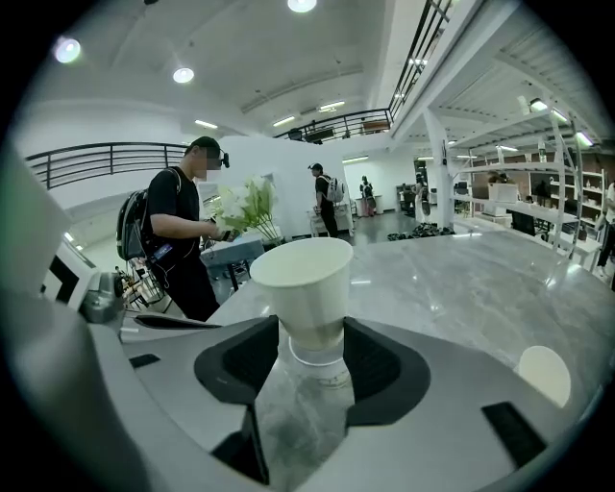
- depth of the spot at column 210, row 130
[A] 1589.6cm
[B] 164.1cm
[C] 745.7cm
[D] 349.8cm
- [D] 349.8cm
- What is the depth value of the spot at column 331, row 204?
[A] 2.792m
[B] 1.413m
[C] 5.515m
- [A] 2.792m
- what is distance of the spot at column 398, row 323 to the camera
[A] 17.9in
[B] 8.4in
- [B] 8.4in
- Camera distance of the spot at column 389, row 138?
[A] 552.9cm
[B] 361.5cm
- [B] 361.5cm
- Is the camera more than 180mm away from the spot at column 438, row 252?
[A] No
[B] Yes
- [B] Yes
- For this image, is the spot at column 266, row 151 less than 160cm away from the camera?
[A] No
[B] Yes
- [A] No
